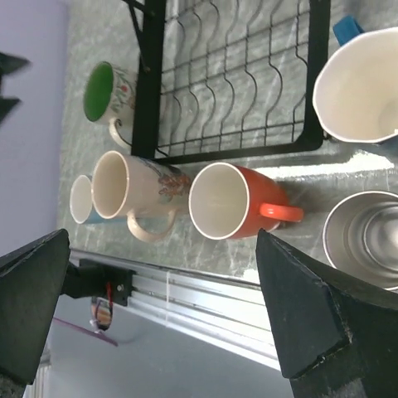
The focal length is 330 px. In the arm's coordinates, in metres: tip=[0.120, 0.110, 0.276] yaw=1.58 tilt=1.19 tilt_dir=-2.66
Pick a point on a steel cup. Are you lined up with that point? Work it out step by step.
Steel cup: pixel (377, 239)
Spot straight below the gripper: (348, 233)
Error right in the image ~ 0.011 m
Error up in the image ~ -0.006 m
Image right, in the arm's axes = (cos(yaw), sin(yaw)) = (cos(1.58), sin(1.58)) = (-0.009, 1.000)
Image up, in the arm's axes = (-sin(yaw), cos(yaw)) = (-1.000, -0.009)
Move = error right * image right + error up * image up = 0.011 * (-0.009, 1.000) + (-0.006) * (-1.000, -0.009) = (0.006, 0.011) m
Goal = tip + move = (0.120, 0.110) + (0.006, 0.011) = (0.126, 0.121) m
Distance to move = sqrt(0.006**2 + 0.011**2) = 0.013 m
Lined up (within 0.02 m)? 0.013 < 0.02, so yes
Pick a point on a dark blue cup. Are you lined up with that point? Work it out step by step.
Dark blue cup: pixel (373, 87)
Spot straight below the gripper: (348, 233)
Error right in the image ~ 0.025 m
Error up in the image ~ 0.128 m
Image right, in the arm's axes = (cos(yaw), sin(yaw)) = (cos(1.58), sin(1.58)) = (-0.009, 1.000)
Image up, in the arm's axes = (-sin(yaw), cos(yaw)) = (-1.000, -0.009)
Move = error right * image right + error up * image up = 0.025 * (-0.009, 1.000) + 0.128 * (-1.000, -0.009) = (-0.128, 0.024) m
Goal = tip + move = (0.120, 0.110) + (-0.128, 0.024) = (-0.008, 0.134) m
Distance to move = sqrt((-0.128)**2 + 0.024**2) = 0.130 m
Lined up (within 0.02 m)? 0.130 >= 0.02, so no
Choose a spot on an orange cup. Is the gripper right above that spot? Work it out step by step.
Orange cup: pixel (228, 201)
Spot straight below the gripper: (348, 233)
Error right in the image ~ -0.140 m
Error up in the image ~ 0.037 m
Image right, in the arm's axes = (cos(yaw), sin(yaw)) = (cos(1.58), sin(1.58)) = (-0.009, 1.000)
Image up, in the arm's axes = (-sin(yaw), cos(yaw)) = (-1.000, -0.009)
Move = error right * image right + error up * image up = -0.140 * (-0.009, 1.000) + 0.037 * (-1.000, -0.009) = (-0.036, -0.140) m
Goal = tip + move = (0.120, 0.110) + (-0.036, -0.140) = (0.084, -0.030) m
Distance to move = sqrt((-0.036)**2 + (-0.140)**2) = 0.145 m
Lined up (within 0.02 m)? 0.145 >= 0.02, so no
